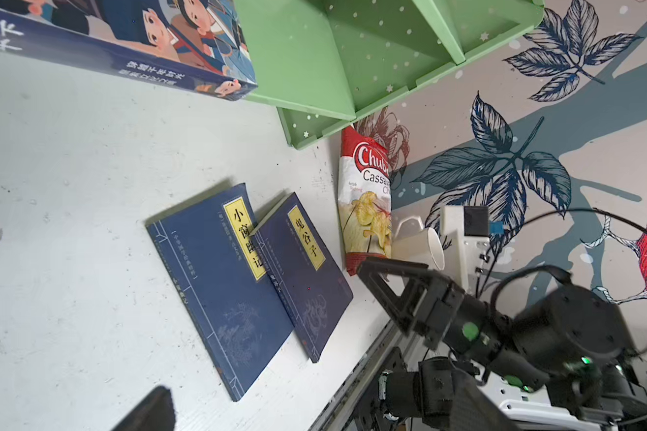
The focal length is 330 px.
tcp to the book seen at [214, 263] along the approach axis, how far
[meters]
Approx. 0.230 meters
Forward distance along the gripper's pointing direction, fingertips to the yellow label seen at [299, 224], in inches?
Approx. 14.4 inches
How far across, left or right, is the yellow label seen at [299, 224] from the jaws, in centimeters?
Left 1.3 centimeters
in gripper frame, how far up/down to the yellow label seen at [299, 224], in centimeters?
Down 14.8 centimeters
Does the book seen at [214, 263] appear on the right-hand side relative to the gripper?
No
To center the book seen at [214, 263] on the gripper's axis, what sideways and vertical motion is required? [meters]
Left 0.100 meters, then down 0.117 meters
